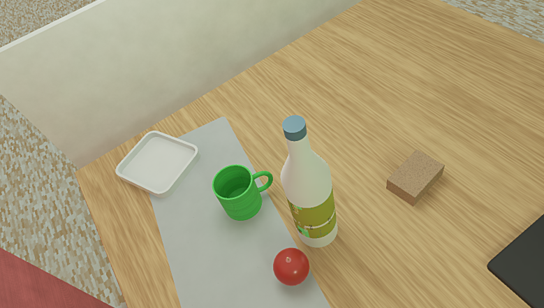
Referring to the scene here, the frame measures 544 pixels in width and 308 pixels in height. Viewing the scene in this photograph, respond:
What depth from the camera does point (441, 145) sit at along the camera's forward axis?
76.2 cm

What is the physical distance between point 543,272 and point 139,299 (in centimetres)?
68.4

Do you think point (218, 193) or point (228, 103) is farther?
point (228, 103)

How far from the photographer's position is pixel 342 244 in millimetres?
677

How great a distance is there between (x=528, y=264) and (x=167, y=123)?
2.691 ft

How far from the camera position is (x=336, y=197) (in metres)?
0.74

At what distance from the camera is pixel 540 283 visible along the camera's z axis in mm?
564

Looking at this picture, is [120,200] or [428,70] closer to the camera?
[120,200]

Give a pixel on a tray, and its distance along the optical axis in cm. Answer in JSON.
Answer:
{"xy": [158, 163], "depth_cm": 88.1}

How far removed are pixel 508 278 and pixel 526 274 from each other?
1.13 inches

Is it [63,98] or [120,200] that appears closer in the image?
[120,200]

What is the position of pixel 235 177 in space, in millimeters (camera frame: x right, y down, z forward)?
(-74, 49, 761)

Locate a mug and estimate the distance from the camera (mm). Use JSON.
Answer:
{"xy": [235, 186], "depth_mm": 781}

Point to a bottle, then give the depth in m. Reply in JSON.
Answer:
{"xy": [308, 186], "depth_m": 0.530}

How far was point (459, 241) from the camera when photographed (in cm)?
63.8

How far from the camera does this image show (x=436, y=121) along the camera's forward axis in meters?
0.80

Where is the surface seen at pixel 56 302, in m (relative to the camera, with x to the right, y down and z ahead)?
(-0.591, 0.407, 1.033)

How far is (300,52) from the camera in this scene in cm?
103.5

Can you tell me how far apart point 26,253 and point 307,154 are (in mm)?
1660

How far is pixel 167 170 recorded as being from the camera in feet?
2.83

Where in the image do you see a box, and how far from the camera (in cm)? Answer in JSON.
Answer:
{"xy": [415, 177], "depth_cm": 69.0}
